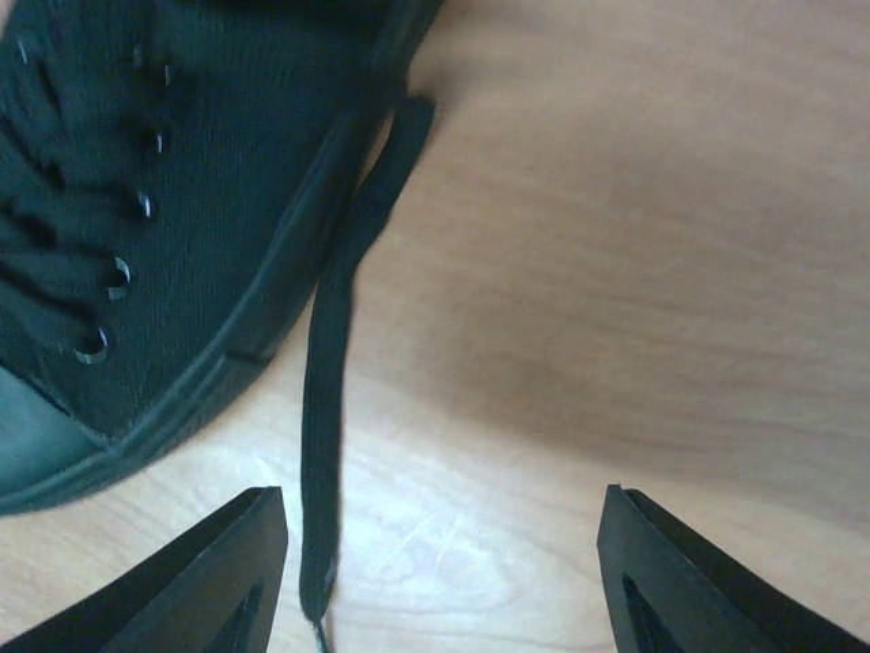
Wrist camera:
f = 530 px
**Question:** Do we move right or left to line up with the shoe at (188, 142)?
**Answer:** left

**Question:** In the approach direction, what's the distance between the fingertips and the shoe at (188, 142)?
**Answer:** approximately 1.7 inches

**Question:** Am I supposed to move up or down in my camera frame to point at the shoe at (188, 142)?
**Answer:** up

